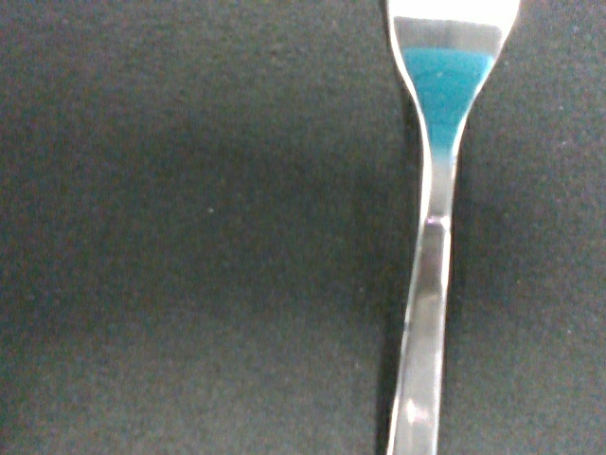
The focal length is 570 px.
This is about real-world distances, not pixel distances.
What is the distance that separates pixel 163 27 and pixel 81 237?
0.161 ft

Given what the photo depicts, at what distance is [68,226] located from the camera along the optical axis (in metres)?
0.126

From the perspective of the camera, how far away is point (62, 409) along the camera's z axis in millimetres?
125

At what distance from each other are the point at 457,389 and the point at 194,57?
0.091 meters

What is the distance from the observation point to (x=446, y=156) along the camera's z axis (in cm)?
12.2

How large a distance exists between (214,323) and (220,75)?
5.4 cm

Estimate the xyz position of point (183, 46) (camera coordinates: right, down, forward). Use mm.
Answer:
(-26, -39, 126)

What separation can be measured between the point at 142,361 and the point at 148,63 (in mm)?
64

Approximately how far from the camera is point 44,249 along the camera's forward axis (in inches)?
4.95

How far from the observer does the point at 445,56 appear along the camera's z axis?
12.2cm

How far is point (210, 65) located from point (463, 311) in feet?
0.249

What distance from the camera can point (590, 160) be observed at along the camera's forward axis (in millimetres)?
124

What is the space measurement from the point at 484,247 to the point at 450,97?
3.3 centimetres

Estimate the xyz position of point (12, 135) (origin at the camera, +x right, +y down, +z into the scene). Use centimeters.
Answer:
(-6.3, -2.0, 12.6)

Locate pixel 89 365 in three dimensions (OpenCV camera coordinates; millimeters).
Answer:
(-46, 30, 125)

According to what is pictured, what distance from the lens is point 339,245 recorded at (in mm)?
124

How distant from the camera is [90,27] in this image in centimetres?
12.6

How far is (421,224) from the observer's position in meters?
0.124
